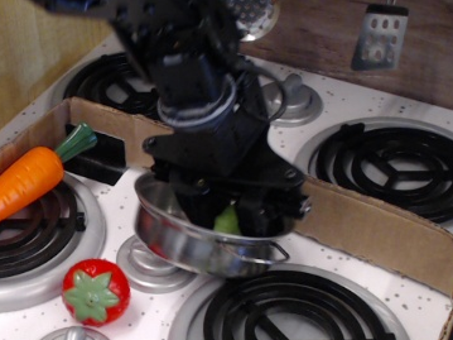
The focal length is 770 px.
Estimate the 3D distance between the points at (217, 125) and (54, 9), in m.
0.111
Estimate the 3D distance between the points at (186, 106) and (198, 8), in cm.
6.1
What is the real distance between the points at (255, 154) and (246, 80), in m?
0.041
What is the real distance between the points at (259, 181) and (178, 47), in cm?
8.4
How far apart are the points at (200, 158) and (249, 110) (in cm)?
3.5
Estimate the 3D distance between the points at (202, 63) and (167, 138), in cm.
9.2
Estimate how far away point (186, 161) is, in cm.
42.6
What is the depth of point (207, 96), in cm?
36.9
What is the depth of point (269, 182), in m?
0.395
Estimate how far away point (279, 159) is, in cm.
40.2
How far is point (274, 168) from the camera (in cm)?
39.9
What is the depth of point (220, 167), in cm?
40.2
